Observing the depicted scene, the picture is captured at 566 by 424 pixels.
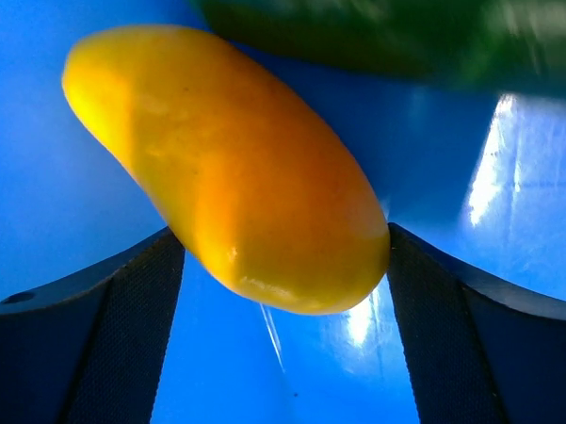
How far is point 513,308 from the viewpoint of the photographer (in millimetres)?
66

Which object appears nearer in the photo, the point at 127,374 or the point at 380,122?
the point at 127,374

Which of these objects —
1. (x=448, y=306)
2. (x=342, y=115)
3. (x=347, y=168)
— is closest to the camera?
(x=448, y=306)

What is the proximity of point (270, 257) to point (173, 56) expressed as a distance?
0.063 metres

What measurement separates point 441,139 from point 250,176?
0.077 m

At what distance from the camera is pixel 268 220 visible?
10.2cm

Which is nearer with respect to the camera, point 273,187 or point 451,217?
point 273,187

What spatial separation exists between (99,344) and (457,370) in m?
0.081

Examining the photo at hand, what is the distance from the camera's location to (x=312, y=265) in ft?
0.354

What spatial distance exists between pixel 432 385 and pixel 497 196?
0.257ft

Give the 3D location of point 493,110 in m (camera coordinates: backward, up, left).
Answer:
(-0.123, 0.035, -0.072)

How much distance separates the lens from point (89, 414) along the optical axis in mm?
77

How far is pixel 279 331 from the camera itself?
0.684 feet

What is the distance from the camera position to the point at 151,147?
0.340 feet

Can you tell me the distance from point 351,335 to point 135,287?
136 mm

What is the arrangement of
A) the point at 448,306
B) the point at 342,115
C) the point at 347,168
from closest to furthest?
the point at 448,306, the point at 347,168, the point at 342,115

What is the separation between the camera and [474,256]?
5.97 inches

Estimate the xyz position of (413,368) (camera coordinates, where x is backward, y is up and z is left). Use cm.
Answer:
(-10.9, -4.7, -3.9)

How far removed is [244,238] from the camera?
102mm

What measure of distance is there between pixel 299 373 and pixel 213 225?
0.156m

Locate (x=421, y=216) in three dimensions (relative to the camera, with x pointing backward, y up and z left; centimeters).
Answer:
(-15.1, -0.2, -5.7)

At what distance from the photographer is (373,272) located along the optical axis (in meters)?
0.119
